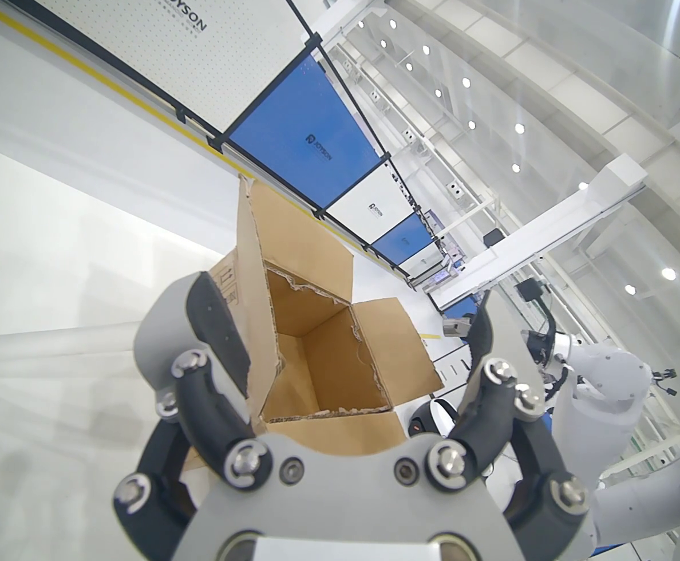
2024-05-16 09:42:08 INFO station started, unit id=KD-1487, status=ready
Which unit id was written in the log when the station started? KD-1487
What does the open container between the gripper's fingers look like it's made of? Brown corrugated cardboard
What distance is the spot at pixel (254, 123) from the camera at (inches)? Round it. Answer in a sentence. From where the picture was taken, the spot at pixel (254, 123) is about 87 inches away.
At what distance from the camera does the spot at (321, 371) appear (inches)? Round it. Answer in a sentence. The distance between the camera and the spot at (321, 371) comes out to 23 inches.
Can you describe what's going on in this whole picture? A two-fingered gripper is pointed at an open, empty cardboard box in a bright, white indoor hall. Blue and white barrier panels run along a yellow floor line, and a white robot arm stands on the right. The view is tilted, with rows of ceiling lights at the upper right.
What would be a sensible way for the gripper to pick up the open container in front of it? Pinch one of its upright side walls gently, since the flaps can bend and the walls could crush.
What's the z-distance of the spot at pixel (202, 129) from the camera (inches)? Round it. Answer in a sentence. Looking through the camera, the spot at pixel (202, 129) is about 85 inches away.
